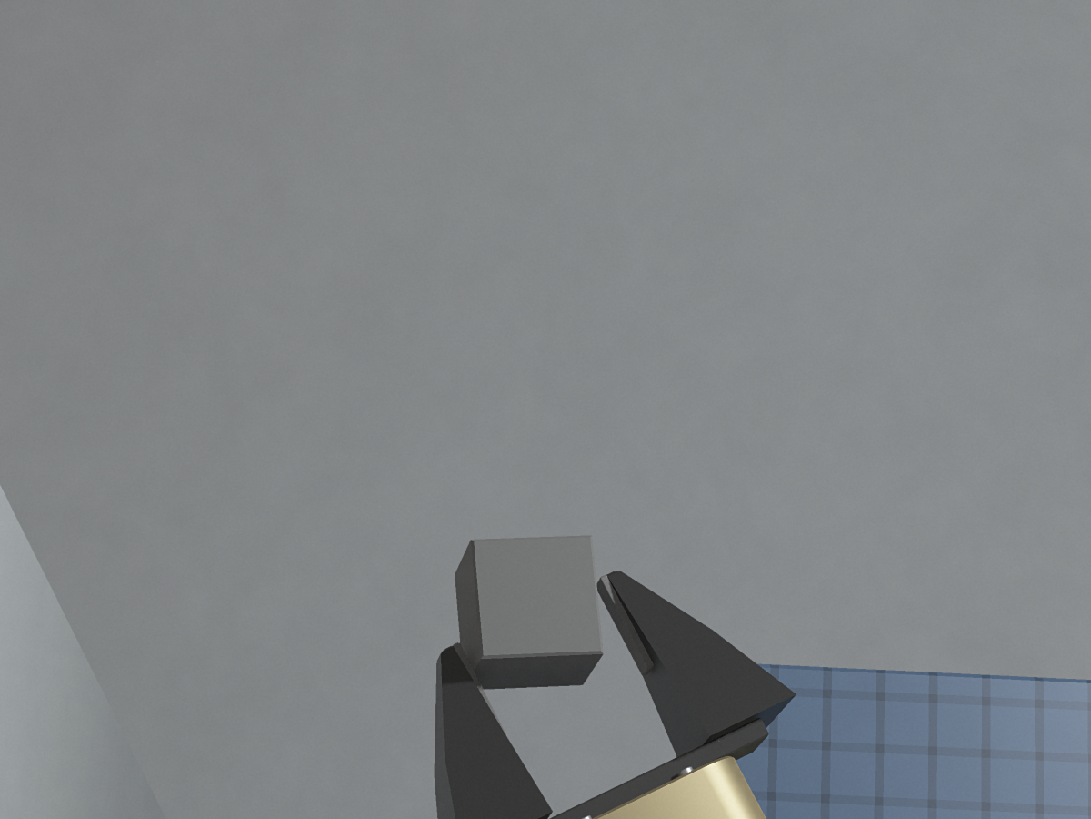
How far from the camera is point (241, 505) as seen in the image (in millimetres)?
2171

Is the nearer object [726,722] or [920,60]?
[726,722]

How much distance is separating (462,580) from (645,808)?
91mm

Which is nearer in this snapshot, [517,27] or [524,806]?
[524,806]

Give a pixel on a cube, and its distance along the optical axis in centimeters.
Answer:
[529, 611], 94.9 centimeters

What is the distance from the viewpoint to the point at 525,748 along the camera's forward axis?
2.125m

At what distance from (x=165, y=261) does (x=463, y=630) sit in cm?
128.2

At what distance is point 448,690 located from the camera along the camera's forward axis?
94.8cm

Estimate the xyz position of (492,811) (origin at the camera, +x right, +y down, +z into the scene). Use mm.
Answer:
(-15, 115, 927)

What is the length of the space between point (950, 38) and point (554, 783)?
601 mm

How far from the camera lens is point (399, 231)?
223.3cm

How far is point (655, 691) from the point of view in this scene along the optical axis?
97.4cm

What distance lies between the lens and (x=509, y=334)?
2.212m

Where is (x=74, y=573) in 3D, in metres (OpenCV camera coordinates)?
(-0.313, 0.109, 2.154)

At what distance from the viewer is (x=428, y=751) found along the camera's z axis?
2.123m

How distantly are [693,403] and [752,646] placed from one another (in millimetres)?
173

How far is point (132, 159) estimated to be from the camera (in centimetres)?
224.4
